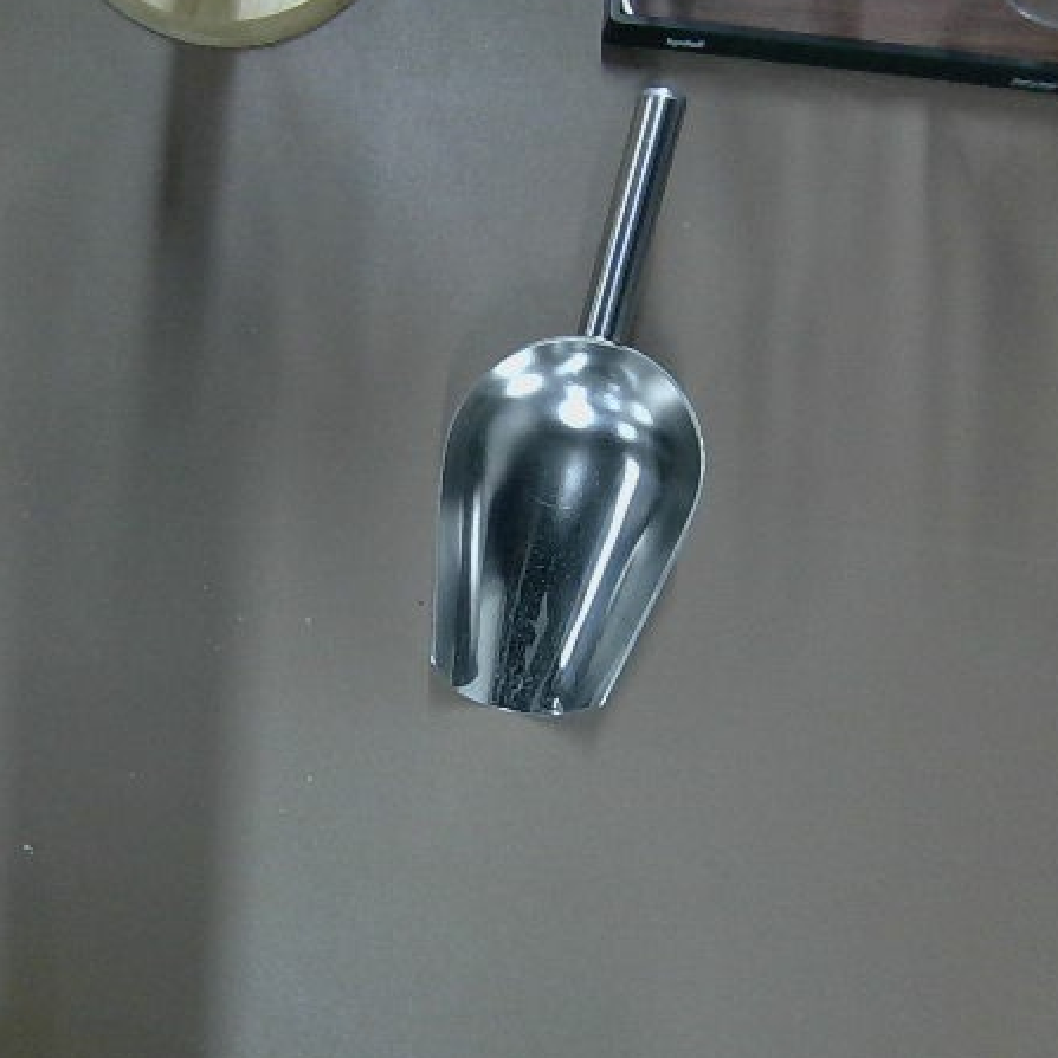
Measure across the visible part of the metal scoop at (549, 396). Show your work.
Real span ≈ 8.2 cm
Edges: (473, 390), (692, 408)
Apparent span = √((692 - 473)² + (408 - 390)²) = 220 px
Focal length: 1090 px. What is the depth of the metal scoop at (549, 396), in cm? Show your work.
Depth = focal length · real span / apparent span = 1090 · 8.2 / 220 = 40.6 cm
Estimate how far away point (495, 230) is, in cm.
45.5
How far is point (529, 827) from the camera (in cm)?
44.3
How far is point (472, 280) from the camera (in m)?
0.453
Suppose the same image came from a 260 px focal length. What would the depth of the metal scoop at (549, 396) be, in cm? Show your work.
Depth = focal length · real span / apparent span = 260 · 8.2 / 220 = 9.7 cm
